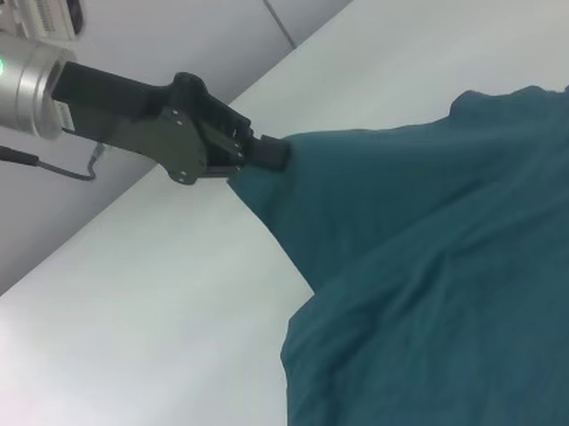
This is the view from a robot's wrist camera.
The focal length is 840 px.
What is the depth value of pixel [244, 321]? 54.8 cm.
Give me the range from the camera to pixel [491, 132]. 52.0 cm.
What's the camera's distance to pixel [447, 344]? 41.7 cm.
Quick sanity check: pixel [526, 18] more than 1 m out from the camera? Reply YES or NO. NO.
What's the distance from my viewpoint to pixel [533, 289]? 41.1 cm.
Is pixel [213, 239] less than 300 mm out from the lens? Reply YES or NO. NO.
